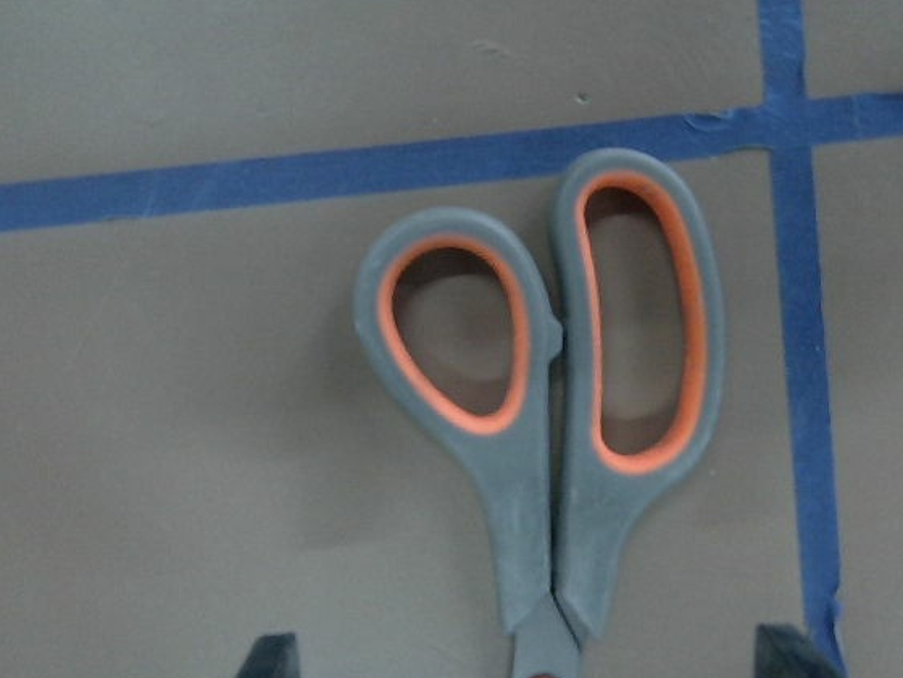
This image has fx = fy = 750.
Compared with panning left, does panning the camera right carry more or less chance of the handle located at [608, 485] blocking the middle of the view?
More.
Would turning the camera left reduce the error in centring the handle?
No.
